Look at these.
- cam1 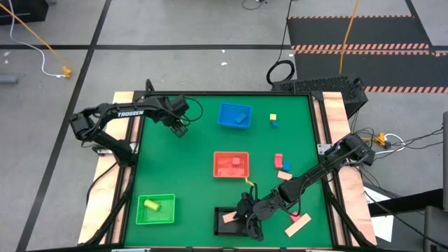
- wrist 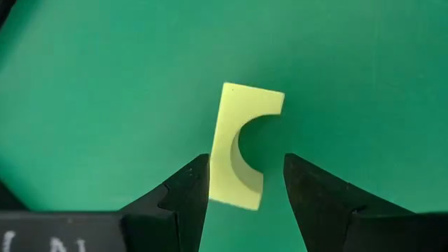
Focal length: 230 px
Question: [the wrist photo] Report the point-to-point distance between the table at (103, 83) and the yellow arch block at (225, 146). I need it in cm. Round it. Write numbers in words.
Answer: nine centimetres

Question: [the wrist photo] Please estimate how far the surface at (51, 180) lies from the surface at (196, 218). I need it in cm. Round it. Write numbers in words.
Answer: fourteen centimetres

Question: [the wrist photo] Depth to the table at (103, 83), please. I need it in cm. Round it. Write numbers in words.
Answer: fourteen centimetres

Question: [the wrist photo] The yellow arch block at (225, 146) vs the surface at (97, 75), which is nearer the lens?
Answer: the yellow arch block at (225, 146)

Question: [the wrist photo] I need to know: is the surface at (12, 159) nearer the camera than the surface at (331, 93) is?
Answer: no

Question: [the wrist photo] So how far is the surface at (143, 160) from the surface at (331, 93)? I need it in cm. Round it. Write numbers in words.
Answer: twelve centimetres

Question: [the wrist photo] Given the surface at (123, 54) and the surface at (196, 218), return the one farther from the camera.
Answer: the surface at (123, 54)

